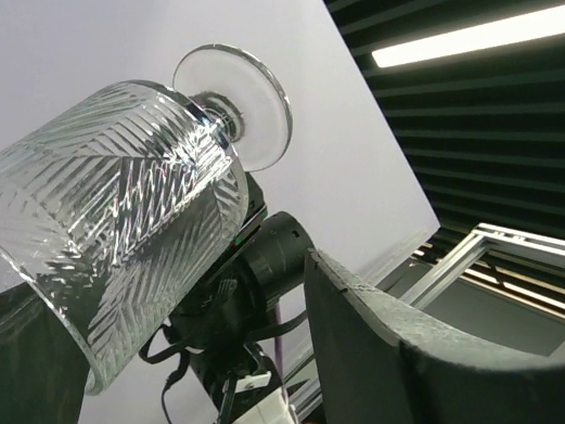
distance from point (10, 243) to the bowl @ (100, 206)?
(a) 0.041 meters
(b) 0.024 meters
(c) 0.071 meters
b
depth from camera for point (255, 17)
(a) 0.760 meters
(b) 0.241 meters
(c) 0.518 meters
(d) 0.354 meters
a
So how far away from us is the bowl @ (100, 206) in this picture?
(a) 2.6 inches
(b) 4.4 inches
b
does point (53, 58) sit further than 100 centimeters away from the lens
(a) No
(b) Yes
a
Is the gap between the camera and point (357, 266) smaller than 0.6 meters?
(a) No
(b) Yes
a
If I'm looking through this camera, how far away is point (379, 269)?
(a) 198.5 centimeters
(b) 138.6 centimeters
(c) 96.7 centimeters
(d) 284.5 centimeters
c
